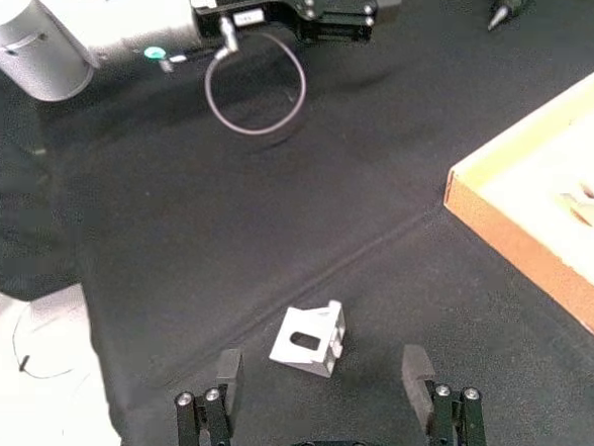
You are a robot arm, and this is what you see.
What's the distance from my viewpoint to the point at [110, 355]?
I'd estimate 10.7 in.

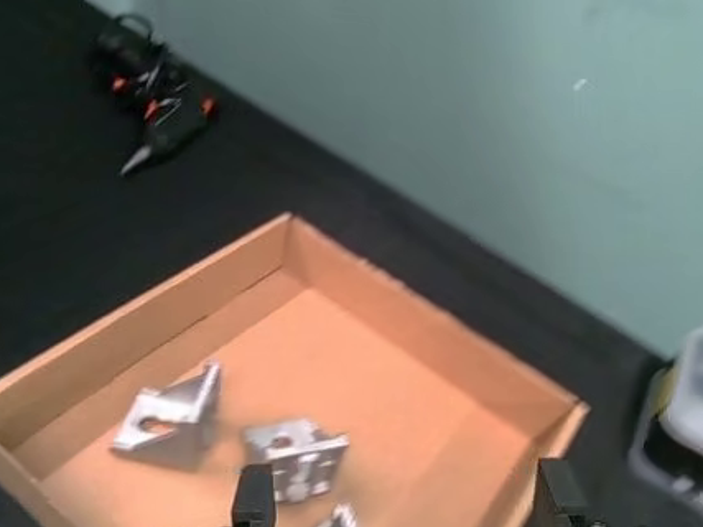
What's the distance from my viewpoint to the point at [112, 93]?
I'd estimate 20.7 in.

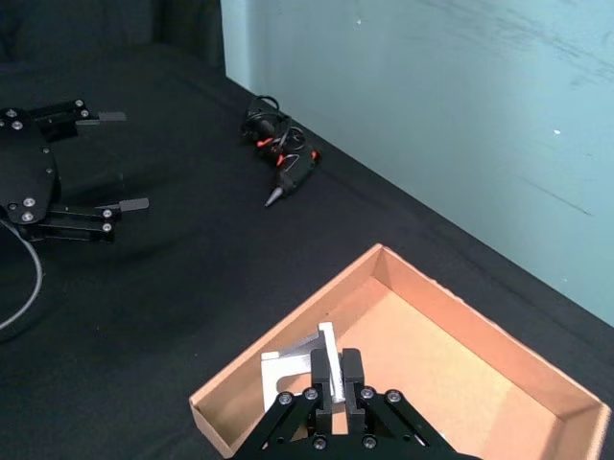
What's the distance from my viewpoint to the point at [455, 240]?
I'd estimate 16.3 in.

